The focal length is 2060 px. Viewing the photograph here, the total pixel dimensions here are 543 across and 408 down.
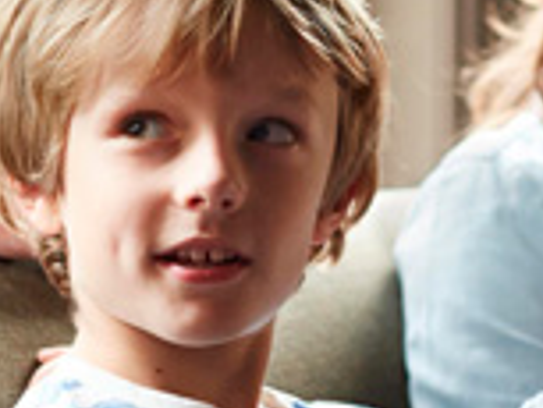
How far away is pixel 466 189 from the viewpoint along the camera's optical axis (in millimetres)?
1819

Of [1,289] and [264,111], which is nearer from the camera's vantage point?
[264,111]

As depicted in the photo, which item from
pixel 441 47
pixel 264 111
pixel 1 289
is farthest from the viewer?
pixel 441 47

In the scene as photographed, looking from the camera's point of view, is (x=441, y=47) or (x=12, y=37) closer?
(x=12, y=37)

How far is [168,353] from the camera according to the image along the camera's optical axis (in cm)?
128

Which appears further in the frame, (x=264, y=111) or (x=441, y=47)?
(x=441, y=47)

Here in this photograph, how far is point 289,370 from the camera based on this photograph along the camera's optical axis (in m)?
1.65

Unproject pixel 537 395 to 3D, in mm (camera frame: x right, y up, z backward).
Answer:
(209, -150, -1613)

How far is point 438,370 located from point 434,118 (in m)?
0.80

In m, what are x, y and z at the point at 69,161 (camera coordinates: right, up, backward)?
(-0.12, 0.03, -1.27)

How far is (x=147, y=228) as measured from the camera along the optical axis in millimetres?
1231

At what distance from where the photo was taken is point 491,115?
80.6 inches

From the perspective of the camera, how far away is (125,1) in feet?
4.12

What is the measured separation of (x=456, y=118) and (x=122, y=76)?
1.32 m

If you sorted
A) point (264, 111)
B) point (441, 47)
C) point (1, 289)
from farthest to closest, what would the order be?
1. point (441, 47)
2. point (1, 289)
3. point (264, 111)

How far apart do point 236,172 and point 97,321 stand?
0.46 ft

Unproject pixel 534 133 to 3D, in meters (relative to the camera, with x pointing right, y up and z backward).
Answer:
(0.24, 0.07, -1.90)

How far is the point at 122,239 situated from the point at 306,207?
0.40 feet

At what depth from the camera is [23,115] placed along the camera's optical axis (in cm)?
130

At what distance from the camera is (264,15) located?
4.14 ft

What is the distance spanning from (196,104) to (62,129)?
93mm

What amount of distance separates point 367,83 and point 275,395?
0.71ft

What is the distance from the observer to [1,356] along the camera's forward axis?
4.76ft
